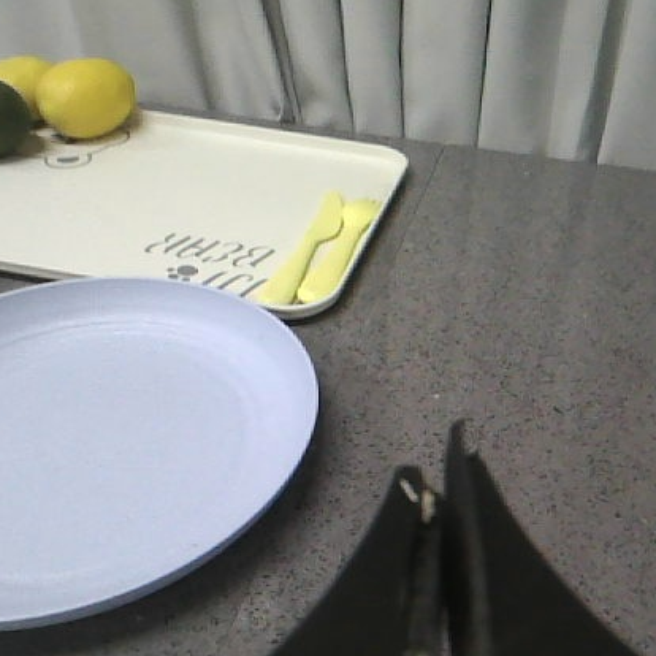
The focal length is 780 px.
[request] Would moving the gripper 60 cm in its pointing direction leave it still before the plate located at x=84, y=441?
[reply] No
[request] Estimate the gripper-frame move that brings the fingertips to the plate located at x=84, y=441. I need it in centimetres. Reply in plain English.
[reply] Shift 17.3 cm to the left, 12.6 cm down and 24.1 cm forward.
